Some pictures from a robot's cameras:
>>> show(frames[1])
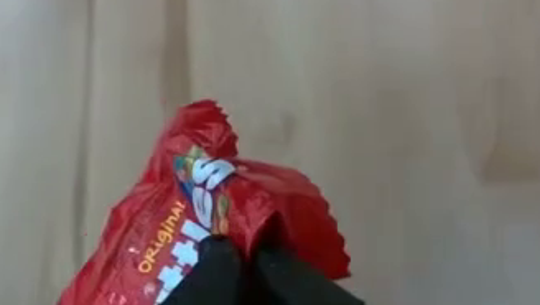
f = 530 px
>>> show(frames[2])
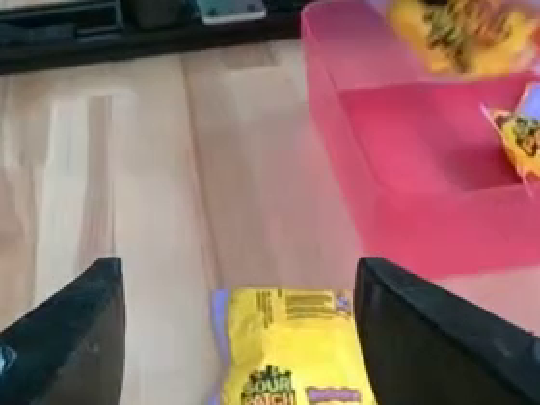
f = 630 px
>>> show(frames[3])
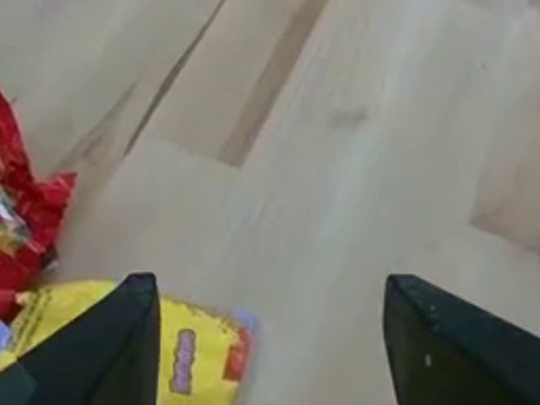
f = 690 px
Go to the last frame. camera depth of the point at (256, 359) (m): 0.23
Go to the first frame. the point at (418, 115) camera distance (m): 0.18
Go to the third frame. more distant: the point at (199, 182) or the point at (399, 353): point at (199, 182)
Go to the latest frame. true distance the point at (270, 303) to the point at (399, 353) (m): 0.14
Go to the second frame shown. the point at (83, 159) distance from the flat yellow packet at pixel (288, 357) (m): 0.20
